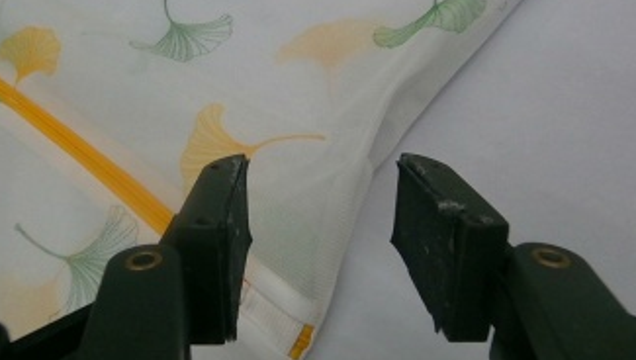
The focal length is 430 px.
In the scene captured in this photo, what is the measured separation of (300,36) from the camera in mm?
216

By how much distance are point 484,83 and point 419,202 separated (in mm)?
124

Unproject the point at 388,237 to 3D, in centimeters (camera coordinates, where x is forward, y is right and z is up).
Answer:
(16.9, 2.7, -2.3)

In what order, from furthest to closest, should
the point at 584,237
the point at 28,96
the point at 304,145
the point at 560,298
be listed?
the point at 28,96 → the point at 304,145 → the point at 584,237 → the point at 560,298

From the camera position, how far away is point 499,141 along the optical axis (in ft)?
0.58

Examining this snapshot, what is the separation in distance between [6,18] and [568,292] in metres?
0.33

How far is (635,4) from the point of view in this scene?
19.3 cm

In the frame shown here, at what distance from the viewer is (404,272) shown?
0.16m

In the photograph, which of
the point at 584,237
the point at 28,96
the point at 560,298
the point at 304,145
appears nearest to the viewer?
the point at 560,298

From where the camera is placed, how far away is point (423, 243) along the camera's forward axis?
8.7cm

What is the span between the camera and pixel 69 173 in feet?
0.67

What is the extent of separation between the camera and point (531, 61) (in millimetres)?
191

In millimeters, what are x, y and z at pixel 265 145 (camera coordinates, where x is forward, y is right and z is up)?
(191, -24, 15)

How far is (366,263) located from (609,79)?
128mm

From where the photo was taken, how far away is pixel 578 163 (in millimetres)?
169

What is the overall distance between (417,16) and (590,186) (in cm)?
10.9

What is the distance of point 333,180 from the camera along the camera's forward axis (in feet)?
0.59

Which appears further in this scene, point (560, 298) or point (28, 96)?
point (28, 96)

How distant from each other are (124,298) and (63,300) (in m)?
0.14

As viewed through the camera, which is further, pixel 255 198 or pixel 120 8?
pixel 120 8

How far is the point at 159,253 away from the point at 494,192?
0.14 meters

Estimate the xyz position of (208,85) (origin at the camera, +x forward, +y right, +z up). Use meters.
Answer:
(0.211, -0.055, 0.048)

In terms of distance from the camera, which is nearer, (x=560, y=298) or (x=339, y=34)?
(x=560, y=298)
